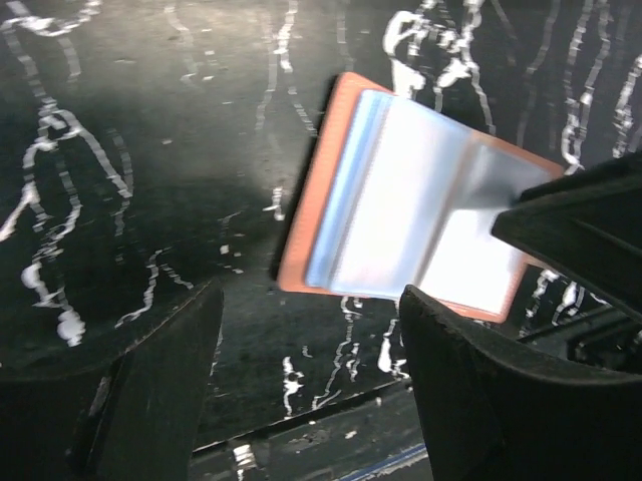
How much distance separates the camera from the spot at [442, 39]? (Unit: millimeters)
190
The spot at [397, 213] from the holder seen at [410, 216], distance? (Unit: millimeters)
8
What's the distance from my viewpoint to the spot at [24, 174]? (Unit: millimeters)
139
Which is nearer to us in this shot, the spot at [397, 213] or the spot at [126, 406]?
spot at [126, 406]
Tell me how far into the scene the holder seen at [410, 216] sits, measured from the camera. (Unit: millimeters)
201
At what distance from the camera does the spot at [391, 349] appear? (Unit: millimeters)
248
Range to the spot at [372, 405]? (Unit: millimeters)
263
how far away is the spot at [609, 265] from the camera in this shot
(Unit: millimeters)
166
